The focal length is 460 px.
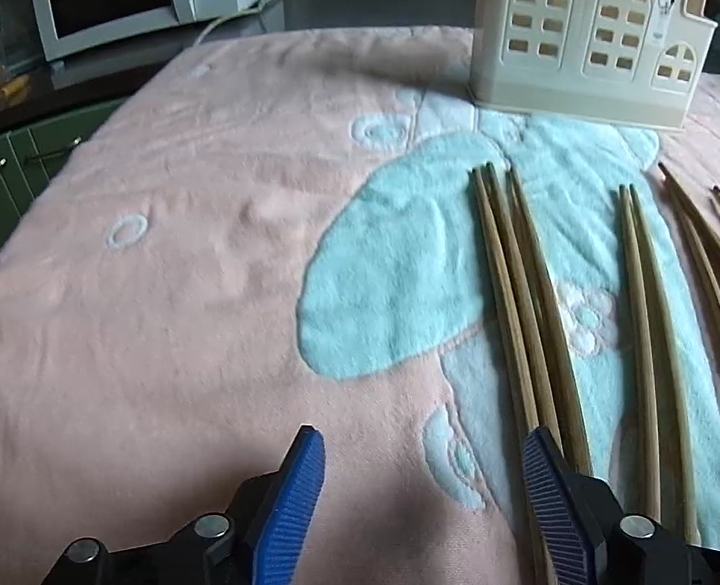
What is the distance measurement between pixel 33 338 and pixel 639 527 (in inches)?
9.53

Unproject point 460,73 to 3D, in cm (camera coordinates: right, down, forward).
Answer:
(8.4, -19.8, 37.3)

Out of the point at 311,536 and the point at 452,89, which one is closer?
the point at 311,536

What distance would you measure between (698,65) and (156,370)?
0.422 metres

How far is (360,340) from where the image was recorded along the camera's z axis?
17.4 cm

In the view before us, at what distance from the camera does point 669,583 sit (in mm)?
48

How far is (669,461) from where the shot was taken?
0.419 ft

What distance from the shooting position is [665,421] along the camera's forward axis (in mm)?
138

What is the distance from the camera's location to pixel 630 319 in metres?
0.175

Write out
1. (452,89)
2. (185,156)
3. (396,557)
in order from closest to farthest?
(396,557)
(185,156)
(452,89)

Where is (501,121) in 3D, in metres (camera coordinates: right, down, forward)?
(0.097, -0.124, 0.302)

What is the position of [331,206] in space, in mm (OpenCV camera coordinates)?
(-15, -44, 233)

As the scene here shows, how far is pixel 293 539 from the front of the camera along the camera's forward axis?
0.289 feet

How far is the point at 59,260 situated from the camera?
0.221m

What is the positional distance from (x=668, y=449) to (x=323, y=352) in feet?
0.439

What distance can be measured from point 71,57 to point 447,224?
881 millimetres

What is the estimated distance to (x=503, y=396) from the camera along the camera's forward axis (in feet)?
0.508

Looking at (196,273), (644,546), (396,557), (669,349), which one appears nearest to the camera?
(644,546)

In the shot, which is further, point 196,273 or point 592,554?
point 196,273

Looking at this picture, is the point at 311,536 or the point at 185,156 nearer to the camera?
the point at 311,536

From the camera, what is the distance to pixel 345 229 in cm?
21.9

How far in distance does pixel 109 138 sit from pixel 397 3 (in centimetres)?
58.0

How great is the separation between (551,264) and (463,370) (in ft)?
0.245
